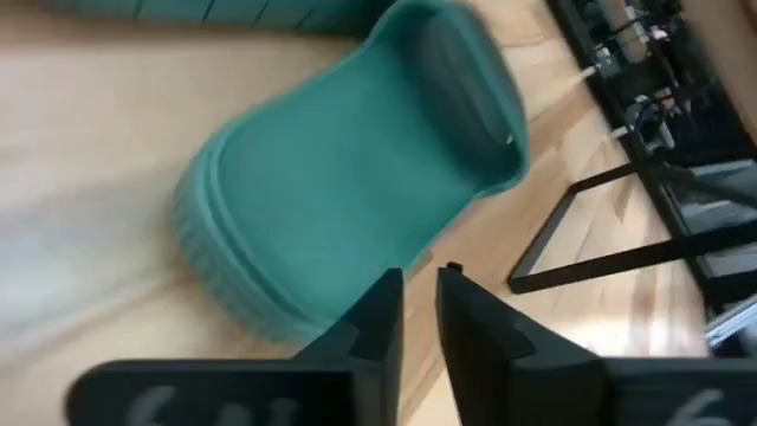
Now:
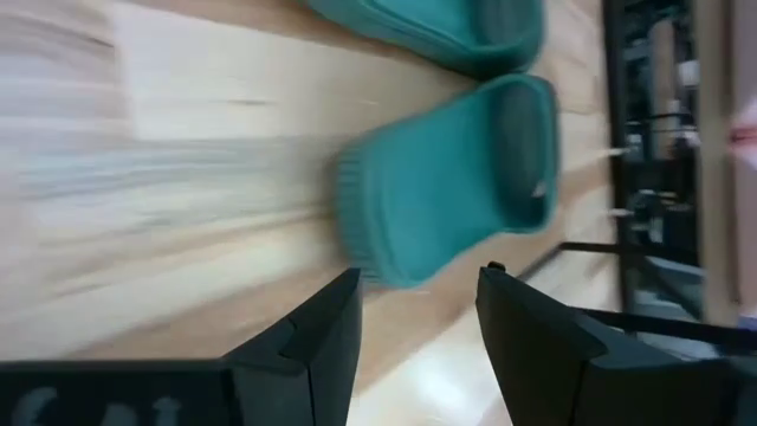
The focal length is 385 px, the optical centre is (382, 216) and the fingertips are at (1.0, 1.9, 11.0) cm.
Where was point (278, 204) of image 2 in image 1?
[105, 283]
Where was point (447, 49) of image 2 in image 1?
[315, 1]
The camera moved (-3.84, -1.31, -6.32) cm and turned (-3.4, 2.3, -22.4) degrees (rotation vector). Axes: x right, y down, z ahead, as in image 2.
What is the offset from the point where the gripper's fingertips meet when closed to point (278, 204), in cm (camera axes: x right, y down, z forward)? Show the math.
Same point in image 1: (105, 283)
Lens distortion: small
Without the rotation = (105, 283) rotated by (3.4, -2.3, 22.4) degrees = (81, 145)
Disparity in x = 81 − 278 = -197 px
Pixels from centre = 81 − 382 = -301 px
Depth = (focal length × move right − pixels from centre × move ahead) / disparity = (385 × (-3.84) − (-301) × (-6.32)) / (-197) = (-1478.4 − 1902.32) / (-197) = -3380.72 / (-197) = 17.2 cm
Right of the camera = (x − centre x) × depth / focal length = (278 − 382) × 17.2 / 385 = -4.6 cm
Down from the camera = (y − centre y) × depth / focal length = (204 − 216) × 17.2 / 385 = -0.5 cm
Offset = (right, down, depth) − fingertips = (-4.6, -0.5, 17.2) − (1.0, 1.9, 11.0) = (-5.6, -2.4, 6.2) cm
Would closing now pinch that exact spot? no
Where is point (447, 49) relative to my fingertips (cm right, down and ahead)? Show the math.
Same point in image 1: (315, 1)
Lens distortion: small
Without the rotation = (315, 1) rotated by (3.4, -2.3, 22.4) degrees = (392, -43)
Disparity in y = -43 − 49 = -92 px
Pixels from centre = -43 − 216 = -259 px
Depth = (focal length × move down − pixels from centre × move ahead) / disparity = (385 × (-1.31) − (-259) × (-6.32)) / (-92) = (-504.35 − 1636.88) / (-92) = -2141.23 / (-92) = 23.3 cm
Right of the camera = (x − centre x) × depth / focal length = (447 − 382) × 23.3 / 385 = 3.9 cm
Down from the camera = (y − centre y) × depth / focal length = (49 − 216) × 23.3 / 385 = -10.1 cm
Offset = (right, down, depth) − fingertips = (3.9, -10.1, 23.3) − (1.0, 1.9, 11.0) = (2.9, -12.0, 12.3) cm
Would closing now pinch that exact spot? no
